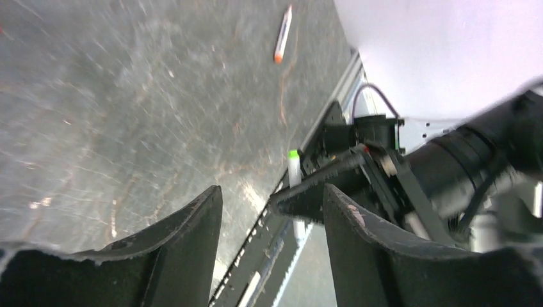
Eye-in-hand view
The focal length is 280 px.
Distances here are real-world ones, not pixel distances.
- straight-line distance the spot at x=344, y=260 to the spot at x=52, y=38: 26.6 cm
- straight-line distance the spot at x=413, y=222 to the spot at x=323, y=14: 51.6 cm
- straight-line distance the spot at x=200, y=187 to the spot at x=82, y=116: 13.9 cm
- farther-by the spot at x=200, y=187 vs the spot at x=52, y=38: 10.9 cm
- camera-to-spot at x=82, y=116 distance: 23.1 cm
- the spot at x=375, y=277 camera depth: 7.0 cm
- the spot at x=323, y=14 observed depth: 57.5 cm
